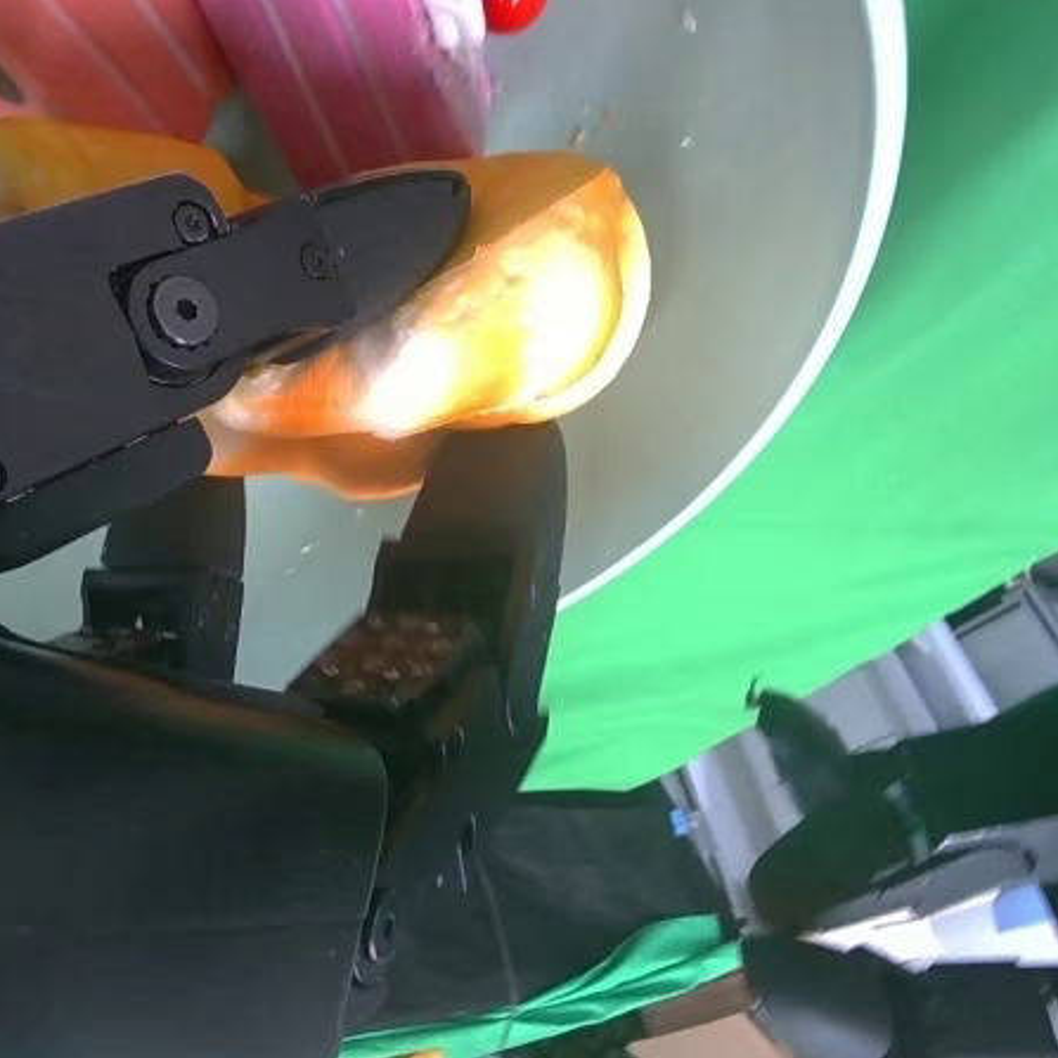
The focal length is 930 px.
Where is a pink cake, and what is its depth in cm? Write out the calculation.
Location: (356, 60)
Opposite edges: (233, 63), (481, 63)
Size in pixels = 481 - 233 = 248 px
Actual size ≈ 3.8 cm
Distance from the camera = focal length · actual size / size in pixels = 930 · 3.8 / 248 = 14.2 cm
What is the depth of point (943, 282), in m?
0.280
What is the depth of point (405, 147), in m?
0.151
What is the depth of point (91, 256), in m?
0.098
